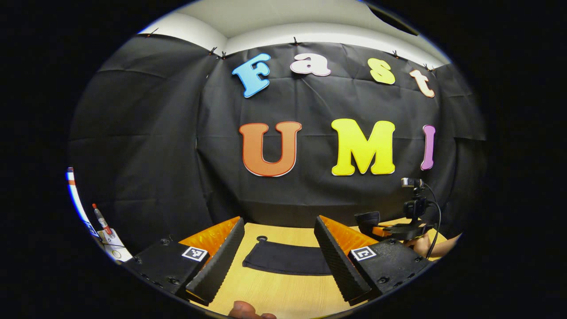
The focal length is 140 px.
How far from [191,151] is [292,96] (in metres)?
0.67

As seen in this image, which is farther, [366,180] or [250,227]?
[250,227]

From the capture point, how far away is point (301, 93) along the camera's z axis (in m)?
0.66

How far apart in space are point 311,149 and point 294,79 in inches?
18.31

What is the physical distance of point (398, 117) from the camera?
0.55m

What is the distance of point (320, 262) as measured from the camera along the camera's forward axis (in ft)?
1.43

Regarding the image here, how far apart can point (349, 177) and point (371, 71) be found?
759mm

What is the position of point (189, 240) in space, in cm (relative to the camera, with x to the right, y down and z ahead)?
(-7.2, 6.8, 7.6)

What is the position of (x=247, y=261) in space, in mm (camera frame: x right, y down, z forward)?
(-149, 473, 446)

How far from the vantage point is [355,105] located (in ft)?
1.98

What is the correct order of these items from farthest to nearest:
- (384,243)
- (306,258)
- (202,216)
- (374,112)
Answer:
(202,216) > (374,112) > (306,258) > (384,243)

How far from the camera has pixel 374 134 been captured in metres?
0.58

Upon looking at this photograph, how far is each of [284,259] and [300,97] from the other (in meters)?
0.88

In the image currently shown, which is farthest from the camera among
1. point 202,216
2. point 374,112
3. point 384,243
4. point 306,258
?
point 202,216

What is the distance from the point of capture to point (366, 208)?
63.2cm

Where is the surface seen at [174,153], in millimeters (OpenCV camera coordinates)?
(-584, -57, 603)

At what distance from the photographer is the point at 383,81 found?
0.56 meters

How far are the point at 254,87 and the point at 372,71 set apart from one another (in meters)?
0.75

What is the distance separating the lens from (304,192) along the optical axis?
0.67 meters

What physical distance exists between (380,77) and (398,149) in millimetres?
509

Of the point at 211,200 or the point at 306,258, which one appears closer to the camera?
the point at 306,258

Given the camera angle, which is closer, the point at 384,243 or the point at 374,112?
the point at 384,243

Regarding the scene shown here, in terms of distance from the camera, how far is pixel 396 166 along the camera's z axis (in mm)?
584
